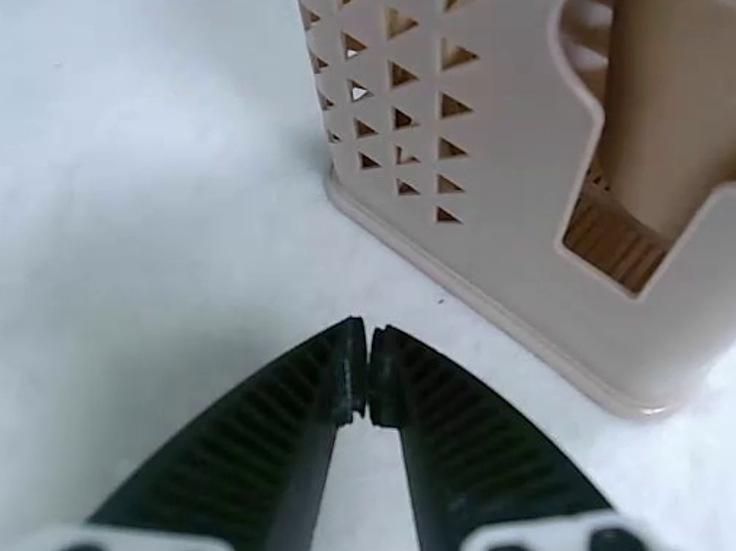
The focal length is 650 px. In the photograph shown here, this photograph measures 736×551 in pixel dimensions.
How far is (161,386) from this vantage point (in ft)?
0.702

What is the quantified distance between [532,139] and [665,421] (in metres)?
0.109

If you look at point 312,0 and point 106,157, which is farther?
point 106,157

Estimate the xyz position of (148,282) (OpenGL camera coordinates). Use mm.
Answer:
(-76, -2, -233)

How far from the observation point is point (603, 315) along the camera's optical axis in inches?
6.79

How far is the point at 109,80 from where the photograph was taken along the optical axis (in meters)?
0.284

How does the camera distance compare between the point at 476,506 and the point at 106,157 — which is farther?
the point at 106,157

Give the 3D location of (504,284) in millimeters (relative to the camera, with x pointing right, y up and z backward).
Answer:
(42, -3, -198)

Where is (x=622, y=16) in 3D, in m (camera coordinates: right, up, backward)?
(0.044, 0.045, -0.109)

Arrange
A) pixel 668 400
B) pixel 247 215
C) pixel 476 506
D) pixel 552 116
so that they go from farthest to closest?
pixel 247 215 → pixel 668 400 → pixel 552 116 → pixel 476 506

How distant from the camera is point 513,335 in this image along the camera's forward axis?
8.29 inches

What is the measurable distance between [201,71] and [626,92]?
20.9 cm

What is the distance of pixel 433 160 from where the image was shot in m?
0.169

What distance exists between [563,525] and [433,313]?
0.141m

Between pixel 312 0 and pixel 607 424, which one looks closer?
pixel 312 0

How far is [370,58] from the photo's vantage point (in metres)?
0.154

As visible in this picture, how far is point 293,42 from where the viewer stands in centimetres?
29.0

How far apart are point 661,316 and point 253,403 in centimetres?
10.2

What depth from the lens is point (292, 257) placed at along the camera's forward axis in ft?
0.769

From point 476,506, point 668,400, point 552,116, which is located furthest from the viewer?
point 668,400

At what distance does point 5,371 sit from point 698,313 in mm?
207

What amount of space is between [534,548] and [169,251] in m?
0.191

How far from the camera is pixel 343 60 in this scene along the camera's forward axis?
0.533 ft
